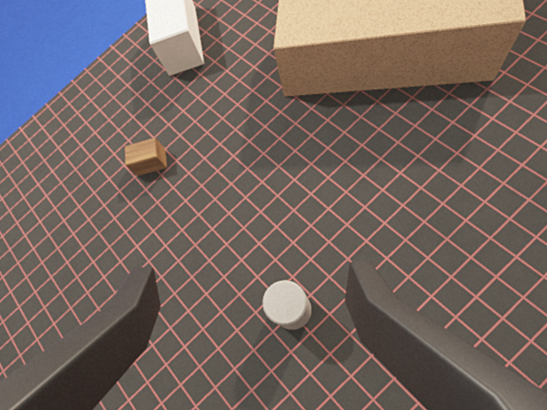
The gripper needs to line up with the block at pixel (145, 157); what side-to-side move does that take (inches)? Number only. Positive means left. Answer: +4
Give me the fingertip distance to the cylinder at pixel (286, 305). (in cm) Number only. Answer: 11
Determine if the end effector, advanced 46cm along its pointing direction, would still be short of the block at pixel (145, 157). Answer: nope
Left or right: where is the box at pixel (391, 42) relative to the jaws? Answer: right
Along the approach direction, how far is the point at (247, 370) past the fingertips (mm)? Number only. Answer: 84
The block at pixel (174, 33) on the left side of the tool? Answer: yep
